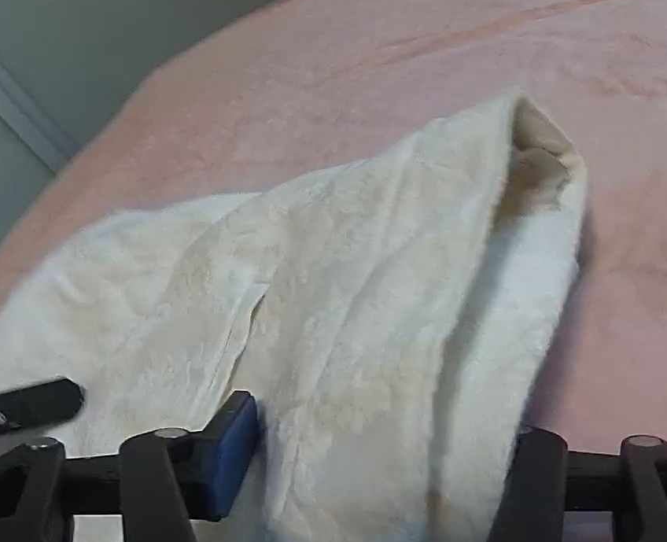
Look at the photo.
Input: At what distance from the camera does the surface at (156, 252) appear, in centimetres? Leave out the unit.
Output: 24.0
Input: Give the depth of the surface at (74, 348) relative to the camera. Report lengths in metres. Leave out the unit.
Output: 0.236
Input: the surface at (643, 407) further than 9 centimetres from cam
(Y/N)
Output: Y
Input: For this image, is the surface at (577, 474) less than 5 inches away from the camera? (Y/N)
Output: Y
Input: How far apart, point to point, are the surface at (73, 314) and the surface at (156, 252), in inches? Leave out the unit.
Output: 2.0
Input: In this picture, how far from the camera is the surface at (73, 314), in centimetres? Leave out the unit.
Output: 24.5
